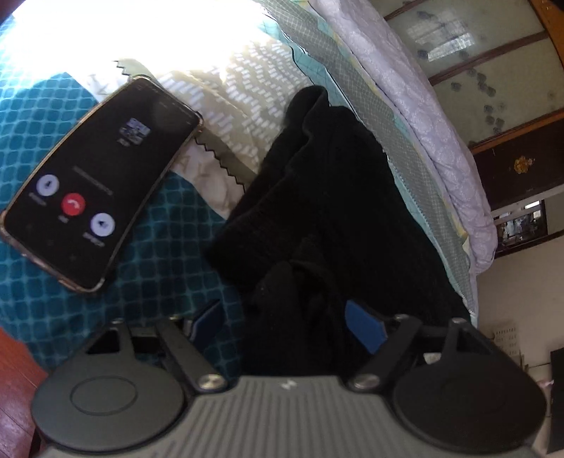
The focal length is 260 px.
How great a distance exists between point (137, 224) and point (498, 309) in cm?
228.9

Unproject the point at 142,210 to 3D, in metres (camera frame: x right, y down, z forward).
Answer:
(-0.088, -0.019, 0.139)

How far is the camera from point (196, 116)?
18.7 centimetres

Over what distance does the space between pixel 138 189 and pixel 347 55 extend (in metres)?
0.705

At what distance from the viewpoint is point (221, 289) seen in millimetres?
166

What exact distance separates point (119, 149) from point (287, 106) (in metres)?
0.222

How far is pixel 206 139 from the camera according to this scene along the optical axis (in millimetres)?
194

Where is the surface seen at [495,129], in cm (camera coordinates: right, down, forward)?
(178.4, -98.0, 157.5)

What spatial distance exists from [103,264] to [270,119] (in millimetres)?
224

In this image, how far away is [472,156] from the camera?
1.317 m

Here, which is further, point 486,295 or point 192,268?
point 486,295

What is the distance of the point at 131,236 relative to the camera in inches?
5.16

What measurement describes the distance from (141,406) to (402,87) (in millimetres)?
1057

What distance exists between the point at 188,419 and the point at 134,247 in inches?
4.53

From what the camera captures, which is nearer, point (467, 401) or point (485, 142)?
point (467, 401)

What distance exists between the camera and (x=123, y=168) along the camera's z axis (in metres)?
0.133

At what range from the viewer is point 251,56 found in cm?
27.7

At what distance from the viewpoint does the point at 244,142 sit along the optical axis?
0.738 feet

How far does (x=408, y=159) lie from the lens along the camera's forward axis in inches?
24.41

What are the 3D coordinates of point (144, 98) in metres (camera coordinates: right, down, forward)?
(-0.109, -0.109, 0.154)

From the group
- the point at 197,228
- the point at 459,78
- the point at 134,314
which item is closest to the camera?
the point at 134,314

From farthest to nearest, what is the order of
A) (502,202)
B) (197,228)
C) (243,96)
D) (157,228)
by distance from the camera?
(502,202), (243,96), (197,228), (157,228)

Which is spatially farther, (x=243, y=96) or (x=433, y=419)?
(x=243, y=96)
